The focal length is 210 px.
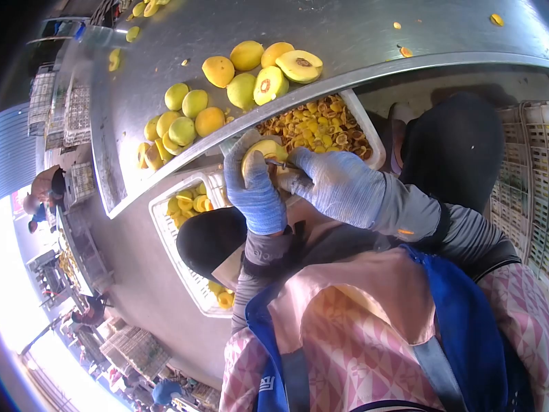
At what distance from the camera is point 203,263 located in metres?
0.392

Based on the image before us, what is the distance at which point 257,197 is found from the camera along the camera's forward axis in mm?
249

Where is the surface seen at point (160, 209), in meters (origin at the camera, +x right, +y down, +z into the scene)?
(-0.469, 0.011, 0.775)

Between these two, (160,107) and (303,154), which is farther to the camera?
(160,107)

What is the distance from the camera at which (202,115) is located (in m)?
0.361

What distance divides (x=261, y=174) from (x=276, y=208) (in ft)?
0.163

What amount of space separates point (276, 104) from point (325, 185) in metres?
0.158

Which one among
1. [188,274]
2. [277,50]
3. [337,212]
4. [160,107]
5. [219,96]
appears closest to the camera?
[337,212]

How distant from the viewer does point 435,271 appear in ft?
0.508

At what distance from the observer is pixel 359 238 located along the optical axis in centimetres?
33.4

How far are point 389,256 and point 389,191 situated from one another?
7.6cm

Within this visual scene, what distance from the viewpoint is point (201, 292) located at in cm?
83.1

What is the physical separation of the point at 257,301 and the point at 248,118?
27.2cm

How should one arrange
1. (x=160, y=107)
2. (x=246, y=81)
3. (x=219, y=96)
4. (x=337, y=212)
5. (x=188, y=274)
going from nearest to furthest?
(x=337, y=212) < (x=246, y=81) < (x=219, y=96) < (x=160, y=107) < (x=188, y=274)

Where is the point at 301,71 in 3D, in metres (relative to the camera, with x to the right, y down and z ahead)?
(0.033, -0.198, 0.264)

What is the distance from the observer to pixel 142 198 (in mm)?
1195

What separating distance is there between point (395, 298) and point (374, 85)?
0.675 meters

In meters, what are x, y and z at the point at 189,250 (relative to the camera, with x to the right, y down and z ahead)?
(-0.176, 0.088, 0.399)

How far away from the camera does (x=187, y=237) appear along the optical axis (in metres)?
0.410

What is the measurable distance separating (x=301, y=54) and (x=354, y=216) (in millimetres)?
262

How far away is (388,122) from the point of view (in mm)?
585

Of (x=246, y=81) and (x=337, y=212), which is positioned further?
(x=246, y=81)

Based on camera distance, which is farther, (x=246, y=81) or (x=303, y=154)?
(x=246, y=81)
